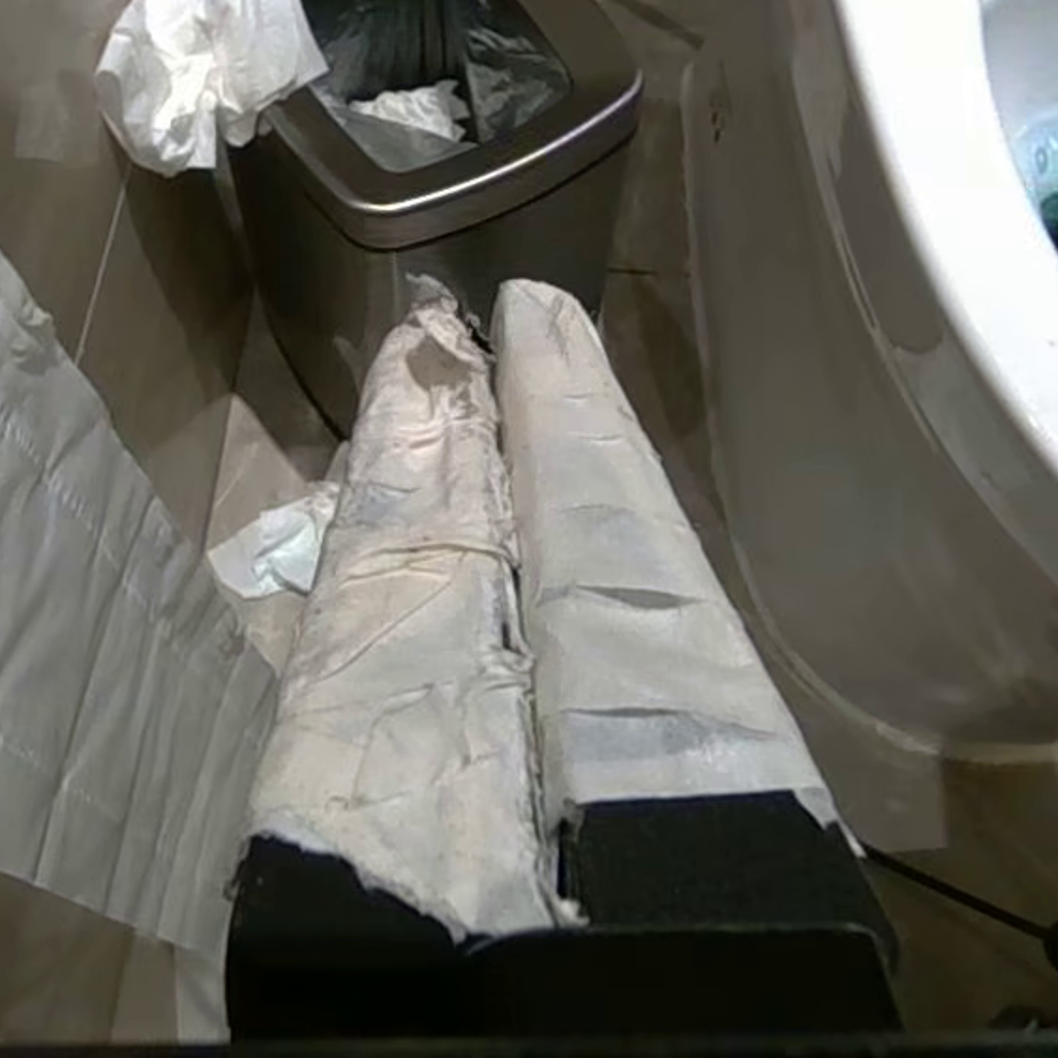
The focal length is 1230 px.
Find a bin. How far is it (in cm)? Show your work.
Position in the image: (460, 179)
Edges: (237, 200), (620, 33)
Size in pixels = √((620 − 237)² + (200 − 33)²) = 418 px
Physical size ≈ 22.0 cm
Depth = focal length × physical size ÷ size in pixels = 1230 × 22.0 ÷ 418 = 64.7 cm
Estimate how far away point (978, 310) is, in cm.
38.8
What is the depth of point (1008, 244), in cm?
40.2
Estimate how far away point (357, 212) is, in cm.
58.1
